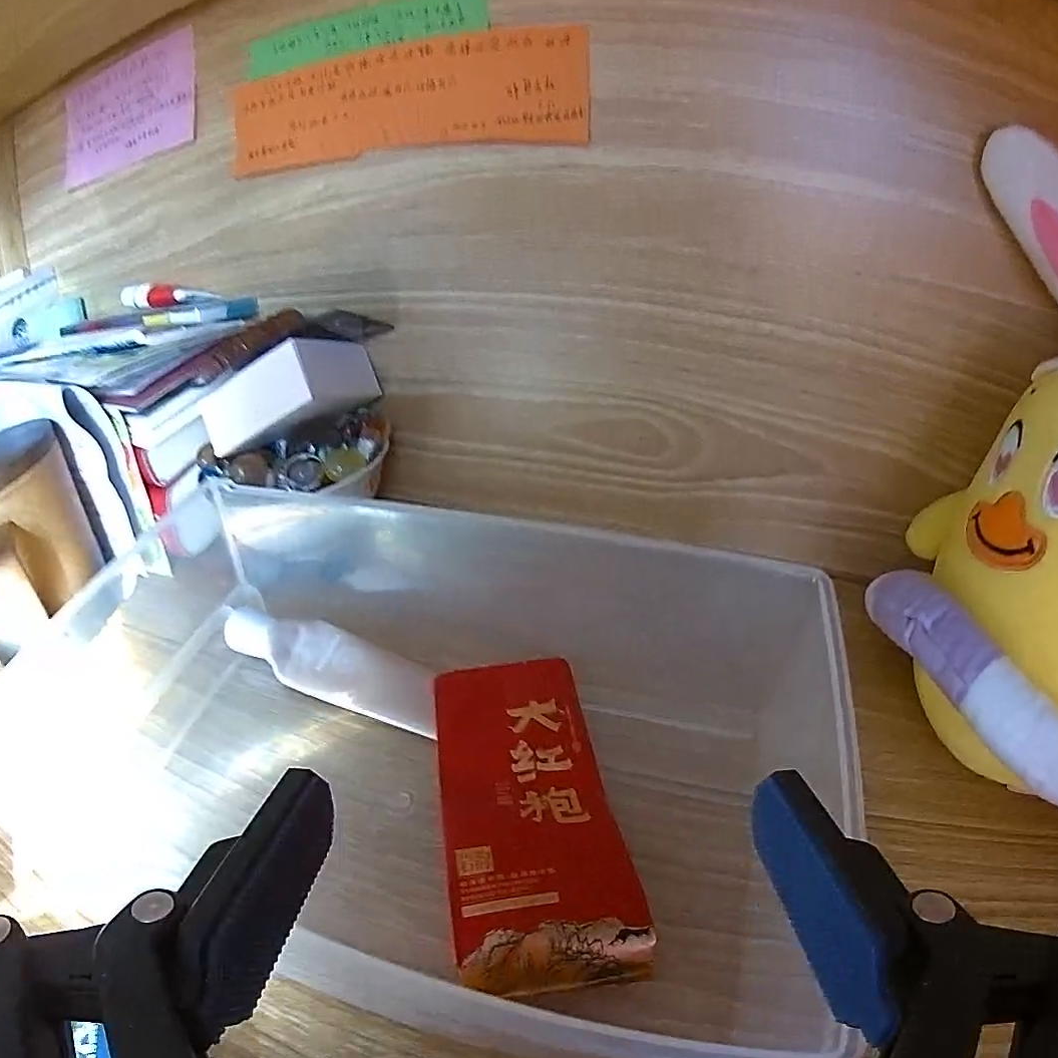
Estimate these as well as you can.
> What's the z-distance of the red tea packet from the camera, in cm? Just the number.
18.5
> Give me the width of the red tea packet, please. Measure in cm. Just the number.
5.3
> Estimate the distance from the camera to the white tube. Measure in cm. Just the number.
24.9
